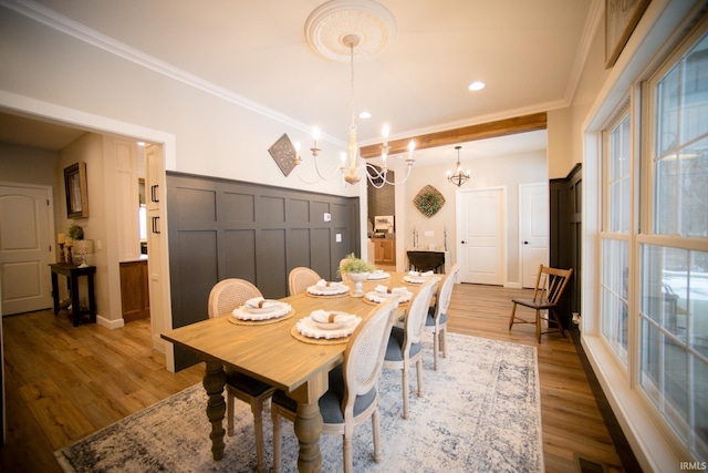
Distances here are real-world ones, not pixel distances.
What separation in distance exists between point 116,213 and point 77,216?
1074 millimetres

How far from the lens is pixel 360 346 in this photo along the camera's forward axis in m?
1.21

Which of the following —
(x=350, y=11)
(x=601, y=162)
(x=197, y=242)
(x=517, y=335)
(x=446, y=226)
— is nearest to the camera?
(x=350, y=11)

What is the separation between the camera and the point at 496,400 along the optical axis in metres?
2.00

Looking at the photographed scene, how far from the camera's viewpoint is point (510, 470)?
1413 millimetres

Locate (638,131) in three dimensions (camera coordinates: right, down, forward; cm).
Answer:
(145, -54, 139)

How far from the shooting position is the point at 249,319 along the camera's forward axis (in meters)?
1.63

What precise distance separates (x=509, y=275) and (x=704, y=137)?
17.6 feet

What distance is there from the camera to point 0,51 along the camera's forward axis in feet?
5.44

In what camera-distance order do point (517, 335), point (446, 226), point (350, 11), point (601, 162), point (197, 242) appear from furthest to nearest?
point (446, 226), point (517, 335), point (197, 242), point (601, 162), point (350, 11)

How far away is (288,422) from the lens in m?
1.82

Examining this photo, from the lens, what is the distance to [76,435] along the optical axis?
5.64 feet

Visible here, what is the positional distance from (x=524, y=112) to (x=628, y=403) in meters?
3.22

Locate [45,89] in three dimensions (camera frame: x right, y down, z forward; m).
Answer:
(-2.06, -0.98, 1.83)

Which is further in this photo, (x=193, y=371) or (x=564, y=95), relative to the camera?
(x=564, y=95)

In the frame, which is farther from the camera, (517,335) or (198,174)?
(517,335)

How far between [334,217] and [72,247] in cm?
391

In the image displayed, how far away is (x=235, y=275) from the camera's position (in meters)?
3.00

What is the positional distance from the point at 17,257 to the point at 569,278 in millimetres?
7733

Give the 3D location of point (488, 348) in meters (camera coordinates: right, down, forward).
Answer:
(1.40, 1.16, 2.84)

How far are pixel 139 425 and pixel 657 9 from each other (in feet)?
11.0

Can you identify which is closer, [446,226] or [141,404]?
[141,404]

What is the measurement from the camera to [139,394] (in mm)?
2152
